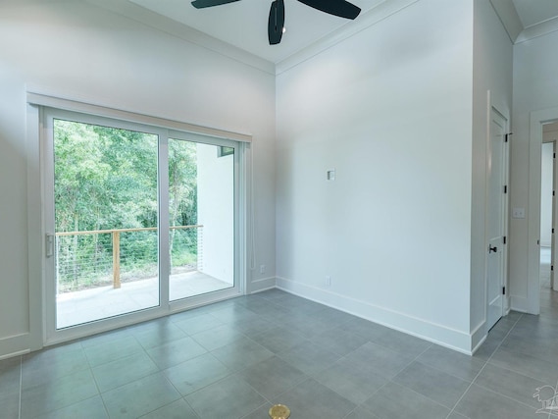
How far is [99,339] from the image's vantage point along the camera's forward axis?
2.77 meters

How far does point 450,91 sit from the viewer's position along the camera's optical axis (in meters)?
2.61

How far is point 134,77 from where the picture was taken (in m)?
3.05

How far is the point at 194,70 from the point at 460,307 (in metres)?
3.87

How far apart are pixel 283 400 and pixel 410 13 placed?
3.61m

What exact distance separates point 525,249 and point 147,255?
4.54 meters

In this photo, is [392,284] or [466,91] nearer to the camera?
[466,91]

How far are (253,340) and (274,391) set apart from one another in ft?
2.56

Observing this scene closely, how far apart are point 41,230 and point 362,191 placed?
3.26 metres

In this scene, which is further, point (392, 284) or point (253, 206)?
point (253, 206)

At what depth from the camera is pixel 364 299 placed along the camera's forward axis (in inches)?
131

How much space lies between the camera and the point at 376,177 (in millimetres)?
3175

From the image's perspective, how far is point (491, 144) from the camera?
2985mm

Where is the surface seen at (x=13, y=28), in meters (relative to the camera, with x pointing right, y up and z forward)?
(-2.30, 1.56, 2.41)

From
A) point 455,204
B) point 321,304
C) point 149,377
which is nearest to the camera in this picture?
point 149,377

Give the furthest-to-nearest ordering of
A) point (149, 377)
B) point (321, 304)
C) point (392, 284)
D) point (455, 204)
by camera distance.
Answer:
point (321, 304), point (392, 284), point (455, 204), point (149, 377)

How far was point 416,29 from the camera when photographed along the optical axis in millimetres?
2816

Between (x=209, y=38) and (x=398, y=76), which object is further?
(x=209, y=38)

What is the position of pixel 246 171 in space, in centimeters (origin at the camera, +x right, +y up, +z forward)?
(-47, 55, 406)

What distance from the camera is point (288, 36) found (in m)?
3.59

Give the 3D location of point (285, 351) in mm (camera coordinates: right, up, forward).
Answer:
(59, -1282, 2554)

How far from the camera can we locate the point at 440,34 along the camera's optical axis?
265 cm

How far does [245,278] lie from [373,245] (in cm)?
188
